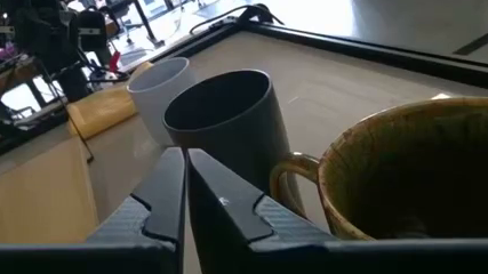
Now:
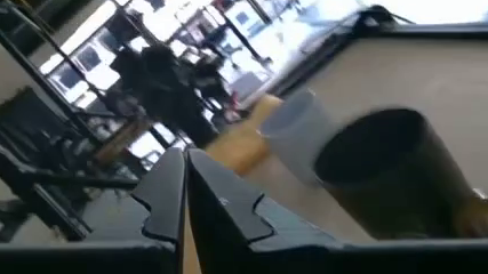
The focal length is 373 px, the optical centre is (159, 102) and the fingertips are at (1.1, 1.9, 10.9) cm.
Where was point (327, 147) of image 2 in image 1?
[180, 97]
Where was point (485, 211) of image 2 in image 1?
[292, 166]
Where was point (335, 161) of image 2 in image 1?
[185, 111]
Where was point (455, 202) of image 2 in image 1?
[273, 158]
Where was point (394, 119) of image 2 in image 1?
[245, 78]
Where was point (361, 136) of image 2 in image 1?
[213, 91]
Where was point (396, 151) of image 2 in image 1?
[239, 110]
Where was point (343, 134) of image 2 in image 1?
[197, 87]
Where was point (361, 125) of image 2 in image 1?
[215, 81]
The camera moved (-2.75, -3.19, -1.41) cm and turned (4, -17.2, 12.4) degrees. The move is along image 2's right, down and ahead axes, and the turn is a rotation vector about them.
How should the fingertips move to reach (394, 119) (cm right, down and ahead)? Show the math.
Match in image 1: (245, 78)
Lens distortion: small
With the camera's turn undone = (245, 78) rotated by (-4, 17.2, -12.4) degrees = (369, 70)
Parallax in y = 70 - 119 = -49 px
Pixels from centre = 70 - 102 = -32 px
Depth = (focal length * move down - pixels from centre * move ahead) / parallax = (373 * (-3.19) - (-32) * (-1.41)) / (-49) = (-1189.87 - 45.12) / (-49) = -1234.99 / (-49) = 25.2 cm
Right of the camera ≈ 16.1 cm
Down from the camera ≈ 1.1 cm
From the fingertips = (right, down, depth) - fingertips = (16.1, 1.1, 25.2) - (1.1, 1.9, 10.9) = (15.0, -0.8, 14.3) cm
Between the fingers? no
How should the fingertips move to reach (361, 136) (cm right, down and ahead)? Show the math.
Match in image 1: (213, 91)
Lens distortion: small
With the camera's turn undone = (213, 91) rotated by (-4, 17.2, -12.4) degrees = (334, 92)
Parallax in y = 92 - 136 = -44 px
Pixels from centre = 92 - 102 = -10 px
Depth = (focal length * move down - pixels from centre * move ahead) / parallax = (373 * (-3.19) - (-10) * (-1.41)) / (-44) = (-1189.87 - 14.1) / (-44) = -1203.97 / (-44) = 27.4 cm
Right of the camera ≈ 15.1 cm
Down from the camera ≈ 2.5 cm
From the fingertips = (right, down, depth) - fingertips = (15.1, 2.5, 27.4) - (1.1, 1.9, 10.9) = (14.0, 0.6, 16.5) cm
Between the fingers? no
